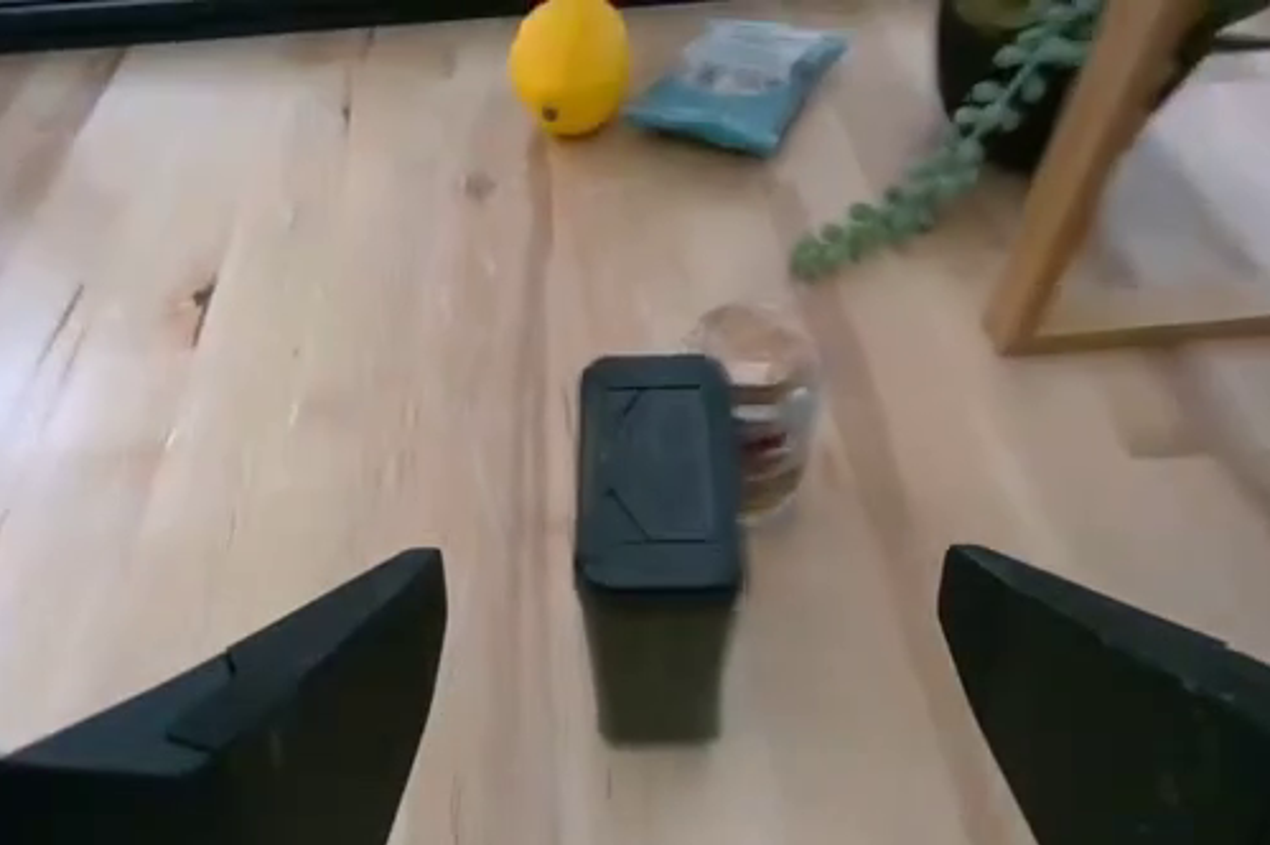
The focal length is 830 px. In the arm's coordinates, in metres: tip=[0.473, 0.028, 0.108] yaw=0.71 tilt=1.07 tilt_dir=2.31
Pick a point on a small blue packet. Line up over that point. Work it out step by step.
Small blue packet: at (729, 100)
Where the gripper would land: (688, 838)
Offset right in the picture ≈ 0.030 m
Offset up in the picture ≈ 0.283 m
Picture right, in the arm's axes = (cos(yaw), sin(yaw)) = (cos(0.71), sin(0.71)) = (0.758, 0.652)
Picture up, in the arm's axes = (-sin(yaw), cos(yaw)) = (-0.652, 0.758)
Move = offset right · picture right + offset up · picture up = 0.030 · (0.758, 0.652) + 0.283 · (-0.652, 0.758) = (-0.162, 0.234) m
Target = tip + move = (0.473, 0.028) + (-0.162, 0.234) = (0.311, 0.262) m
Distance to move = √((-0.162)² + 0.234²) = 0.285 m
Lined up to begin with (within 0.02 m)? 0.285 ≥ 0.02, so no
